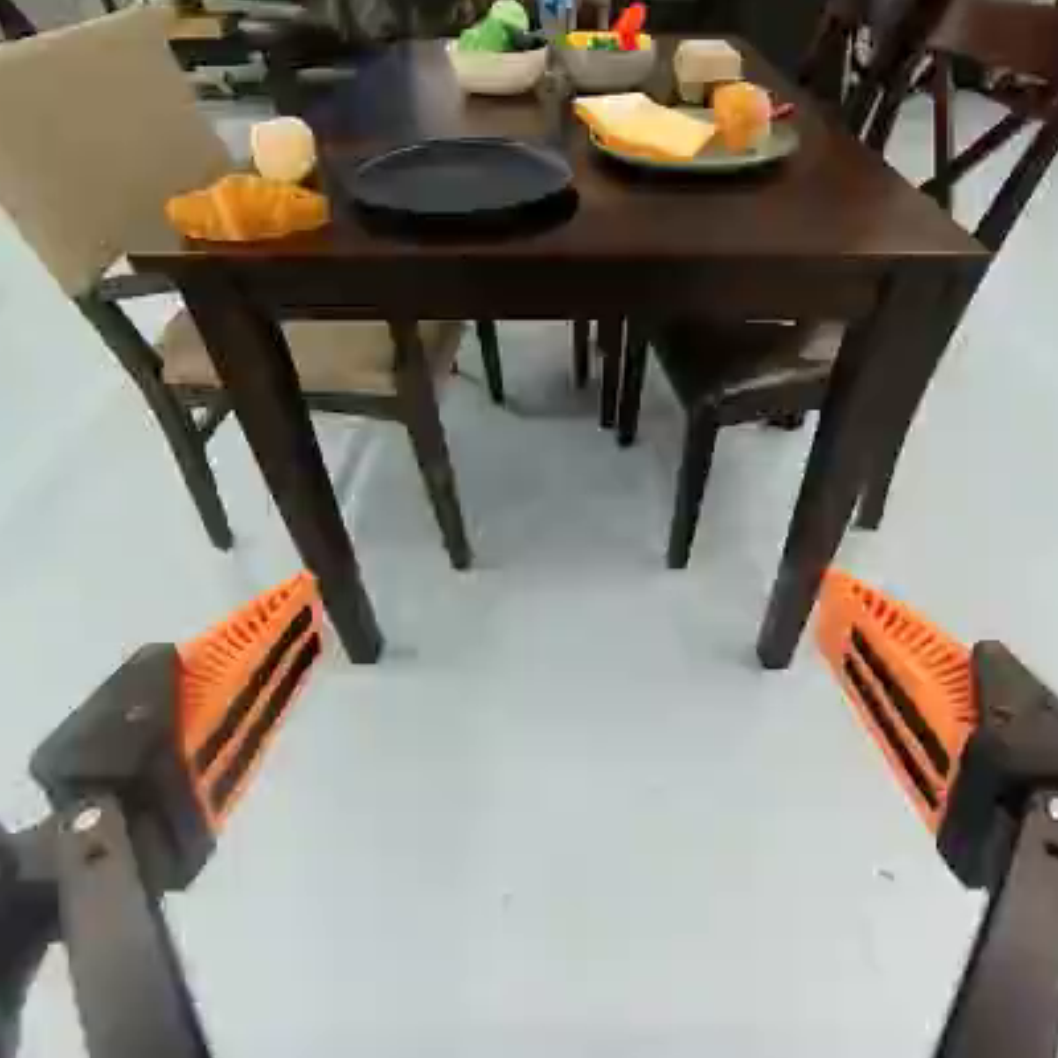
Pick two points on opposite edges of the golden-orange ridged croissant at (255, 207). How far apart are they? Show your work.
Actual size ≈ 14.4 cm
Opposite edges: (167, 207), (326, 207)
Apparent size = 326 - 167 = 159 px
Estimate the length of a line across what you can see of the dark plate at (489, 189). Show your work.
Actual size ≈ 23.6 cm
Opposite edges: (347, 189), (572, 189)
Apparent size = 572 - 347 = 225 px
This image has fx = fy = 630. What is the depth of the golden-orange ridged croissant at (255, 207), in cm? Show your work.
Distance = focal length × actual size / apparent size = 630 × 14.4 / 159 = 57.1 cm
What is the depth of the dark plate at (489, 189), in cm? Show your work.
Distance = focal length × actual size / apparent size = 630 × 23.6 / 225 = 66.1 cm
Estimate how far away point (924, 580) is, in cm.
119.7
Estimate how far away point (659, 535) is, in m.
1.285
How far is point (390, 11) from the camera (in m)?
2.970
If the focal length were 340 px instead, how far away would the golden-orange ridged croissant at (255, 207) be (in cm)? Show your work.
Distance = focal length × actual size / apparent size = 340 × 14.4 / 159 = 30.8 cm
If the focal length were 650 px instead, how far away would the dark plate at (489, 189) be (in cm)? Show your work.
Distance = focal length × actual size / apparent size = 650 × 23.6 / 225 = 68.2 cm
